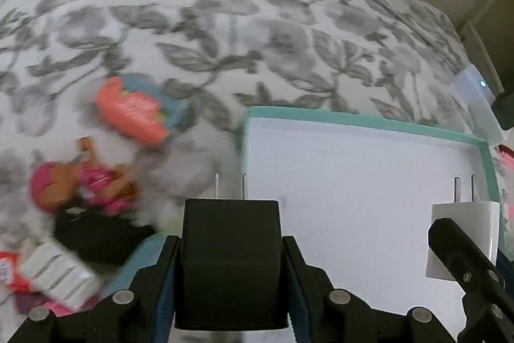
<question>How far is the black cube-shaped plug adapter at (x=230, y=284) from where the picture was taken? A rough figure will do. Say it as you would aloud.</question>
<answer>four inches</answer>
<question>Would the black cube-shaped plug adapter at (x=230, y=284) make it through a 2.4 inches-wide passage?</question>
<answer>yes</answer>
